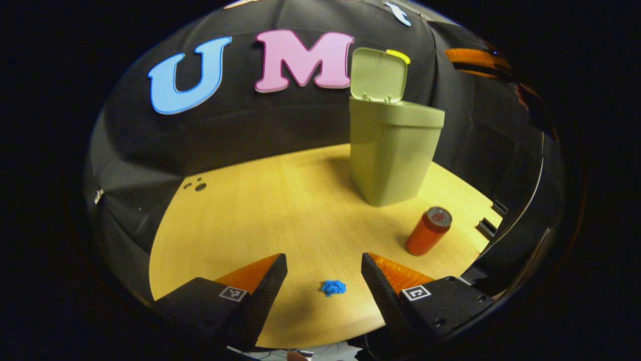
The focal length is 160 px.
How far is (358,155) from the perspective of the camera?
378 mm

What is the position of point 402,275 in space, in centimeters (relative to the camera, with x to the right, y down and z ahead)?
(6.0, 7.5, 8.6)

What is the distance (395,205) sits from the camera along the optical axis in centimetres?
36.4

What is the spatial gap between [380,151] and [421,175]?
0.140 m

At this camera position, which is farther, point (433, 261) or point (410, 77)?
point (410, 77)

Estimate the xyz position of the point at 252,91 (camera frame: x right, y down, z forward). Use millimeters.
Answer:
(-197, -301, 361)

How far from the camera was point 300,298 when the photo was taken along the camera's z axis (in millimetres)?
191

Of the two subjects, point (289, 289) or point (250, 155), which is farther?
point (250, 155)

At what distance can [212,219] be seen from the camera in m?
0.334

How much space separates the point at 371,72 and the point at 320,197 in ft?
1.376

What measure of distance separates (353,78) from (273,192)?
41.9 cm

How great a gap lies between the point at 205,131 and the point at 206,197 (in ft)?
0.792

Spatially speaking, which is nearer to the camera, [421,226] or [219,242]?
[421,226]

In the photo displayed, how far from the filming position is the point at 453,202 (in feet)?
1.128

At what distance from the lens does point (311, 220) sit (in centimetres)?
34.3

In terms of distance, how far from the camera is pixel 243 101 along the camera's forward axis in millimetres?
377

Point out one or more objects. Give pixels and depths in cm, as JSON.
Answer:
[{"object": "red pop can", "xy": [428, 231], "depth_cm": 19.9}, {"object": "small blue crumpled paper", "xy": [334, 287], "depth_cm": 20.0}, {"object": "pale green bin", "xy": [395, 150], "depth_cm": 27.6}, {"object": "wooden table", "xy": [250, 210], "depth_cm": 36.9}]

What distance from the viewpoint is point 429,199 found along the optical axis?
36.8cm
